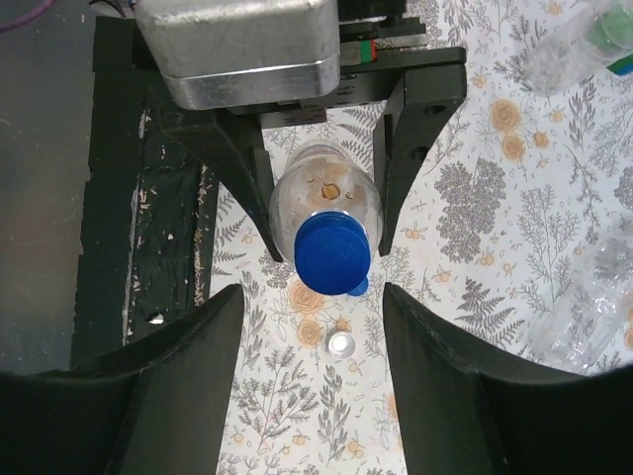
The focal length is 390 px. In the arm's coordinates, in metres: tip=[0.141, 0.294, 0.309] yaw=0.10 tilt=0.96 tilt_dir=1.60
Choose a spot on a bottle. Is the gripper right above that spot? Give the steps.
Bottle: pixel (326, 212)
Going straight down, the gripper lands at: (312, 291)
Gap right in the picture ~ 0.006 m
Gap up in the picture ~ 0.032 m
Picture right, in the arm's axes = (cos(yaw), sin(yaw)) = (cos(0.10), sin(0.10)) = (0.995, 0.100)
Picture up, in the arm's axes = (-sin(yaw), cos(yaw)) = (-0.100, 0.995)
Move = gap right * picture right + gap up * picture up = 0.006 * (0.995, 0.100) + 0.032 * (-0.100, 0.995) = (0.003, 0.032) m
Target = tip + move = (0.141, 0.294) + (0.003, 0.032) = (0.144, 0.326) m
Distance to move = sqrt(0.003**2 + 0.032**2) = 0.032 m
Lined up (within 0.02 m)? 0.032 >= 0.02, so no
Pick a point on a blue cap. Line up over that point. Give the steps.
Blue cap: pixel (332, 254)
Going straight down, the gripper lands at: (312, 291)
Gap right in the picture ~ 0.007 m
Gap up in the picture ~ 0.014 m
Picture right, in the arm's axes = (cos(yaw), sin(yaw)) = (cos(0.10), sin(0.10)) = (0.995, 0.100)
Picture up, in the arm's axes = (-sin(yaw), cos(yaw)) = (-0.100, 0.995)
Move = gap right * picture right + gap up * picture up = 0.007 * (0.995, 0.100) + 0.014 * (-0.100, 0.995) = (0.006, 0.015) m
Target = tip + move = (0.141, 0.294) + (0.006, 0.015) = (0.147, 0.309) m
Distance to move = sqrt(0.006**2 + 0.015**2) = 0.016 m
Lined up already (within 0.02 m)? 0.016 < 0.02, so yes
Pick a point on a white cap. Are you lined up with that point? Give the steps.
White cap: pixel (341, 345)
Going straight down, the gripper lands at: (312, 291)
Gap right in the picture ~ 0.061 m
Gap up in the picture ~ -0.073 m
Picture right, in the arm's axes = (cos(yaw), sin(yaw)) = (cos(0.10), sin(0.10)) = (0.995, 0.100)
Picture up, in the arm's axes = (-sin(yaw), cos(yaw)) = (-0.100, 0.995)
Move = gap right * picture right + gap up * picture up = 0.061 * (0.995, 0.100) + (-0.073) * (-0.100, 0.995) = (0.068, -0.067) m
Target = tip + move = (0.141, 0.294) + (0.068, -0.067) = (0.209, 0.227) m
Distance to move = sqrt(0.068**2 + (-0.067)**2) = 0.095 m
Lined up (within 0.02 m)? 0.095 >= 0.02, so no
